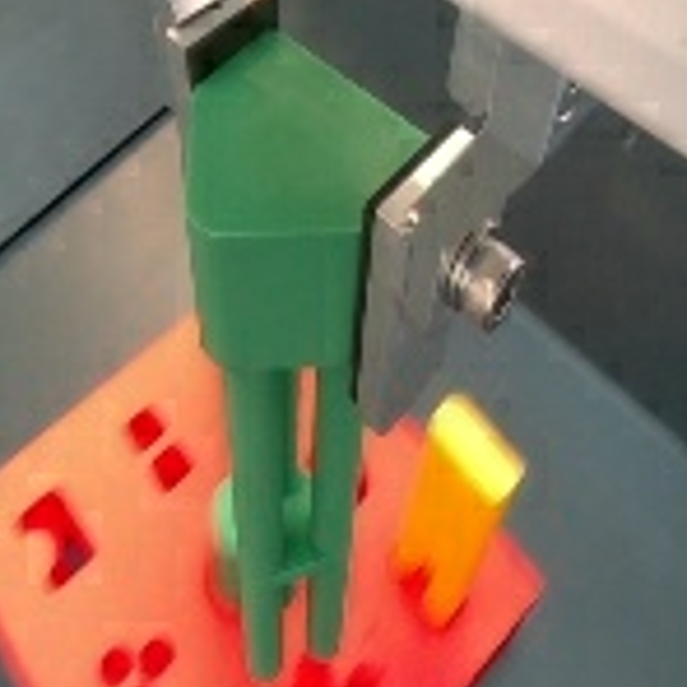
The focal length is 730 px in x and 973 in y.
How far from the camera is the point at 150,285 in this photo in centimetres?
51.5

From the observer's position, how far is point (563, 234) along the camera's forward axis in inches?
19.75

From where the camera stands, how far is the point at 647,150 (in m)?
0.451

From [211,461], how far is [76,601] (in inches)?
3.61

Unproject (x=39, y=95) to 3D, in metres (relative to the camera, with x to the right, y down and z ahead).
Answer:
(-0.227, -0.139, 0.534)

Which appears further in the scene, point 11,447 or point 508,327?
point 508,327

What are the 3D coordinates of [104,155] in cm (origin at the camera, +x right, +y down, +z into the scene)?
(-18.8, -11.0, 56.4)

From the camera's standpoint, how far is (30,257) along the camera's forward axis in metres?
0.515

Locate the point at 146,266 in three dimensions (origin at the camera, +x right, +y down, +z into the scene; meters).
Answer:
(-0.144, -0.042, 0.523)

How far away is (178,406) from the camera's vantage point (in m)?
0.413

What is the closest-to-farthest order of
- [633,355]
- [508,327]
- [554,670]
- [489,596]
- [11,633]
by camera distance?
1. [11,633]
2. [489,596]
3. [554,670]
4. [633,355]
5. [508,327]

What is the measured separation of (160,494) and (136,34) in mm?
324

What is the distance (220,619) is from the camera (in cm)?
35.8

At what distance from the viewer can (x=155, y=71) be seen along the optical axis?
23.38 inches

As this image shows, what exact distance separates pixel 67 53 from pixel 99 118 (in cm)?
4.2

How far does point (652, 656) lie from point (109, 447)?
327 mm

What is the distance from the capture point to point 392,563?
1.254ft

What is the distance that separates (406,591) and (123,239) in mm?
295

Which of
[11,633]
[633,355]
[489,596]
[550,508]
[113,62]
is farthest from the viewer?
[113,62]

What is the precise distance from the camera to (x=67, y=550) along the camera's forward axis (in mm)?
374

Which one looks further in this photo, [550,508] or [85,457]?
[550,508]

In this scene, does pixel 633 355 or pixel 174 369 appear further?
pixel 633 355
